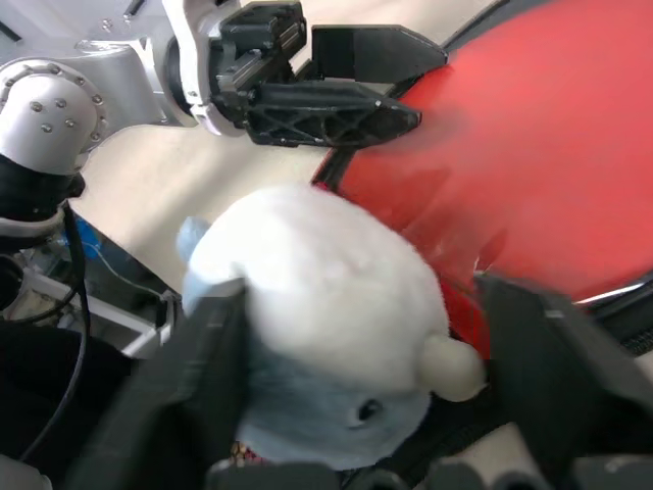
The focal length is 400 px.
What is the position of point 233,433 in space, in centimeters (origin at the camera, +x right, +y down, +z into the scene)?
(-1.7, 3.6, 7.6)

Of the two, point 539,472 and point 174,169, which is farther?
point 174,169

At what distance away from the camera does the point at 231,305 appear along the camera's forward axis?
7.9 centimetres

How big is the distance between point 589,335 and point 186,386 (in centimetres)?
6.8

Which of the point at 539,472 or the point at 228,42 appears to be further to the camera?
the point at 228,42

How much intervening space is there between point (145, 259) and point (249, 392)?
259mm

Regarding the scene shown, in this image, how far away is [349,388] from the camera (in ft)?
0.278

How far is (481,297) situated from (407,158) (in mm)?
102

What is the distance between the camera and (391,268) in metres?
0.090

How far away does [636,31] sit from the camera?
0.161m

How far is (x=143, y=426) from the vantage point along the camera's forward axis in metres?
0.057

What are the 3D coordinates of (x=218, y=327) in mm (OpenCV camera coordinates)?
(-19, 15, 73)

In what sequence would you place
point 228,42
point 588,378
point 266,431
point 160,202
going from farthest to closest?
point 160,202
point 228,42
point 266,431
point 588,378

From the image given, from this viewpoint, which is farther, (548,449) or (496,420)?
(496,420)

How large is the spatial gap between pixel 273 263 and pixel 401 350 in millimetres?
33

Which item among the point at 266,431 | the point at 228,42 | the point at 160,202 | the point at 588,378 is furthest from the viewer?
the point at 160,202

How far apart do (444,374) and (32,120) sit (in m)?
0.222

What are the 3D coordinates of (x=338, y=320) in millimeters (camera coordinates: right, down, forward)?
(4, 15, 83)

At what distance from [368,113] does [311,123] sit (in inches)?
1.02

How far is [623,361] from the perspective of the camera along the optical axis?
63 mm

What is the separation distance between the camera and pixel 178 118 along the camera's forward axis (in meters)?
0.213

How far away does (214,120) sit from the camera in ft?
0.646

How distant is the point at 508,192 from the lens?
159 mm
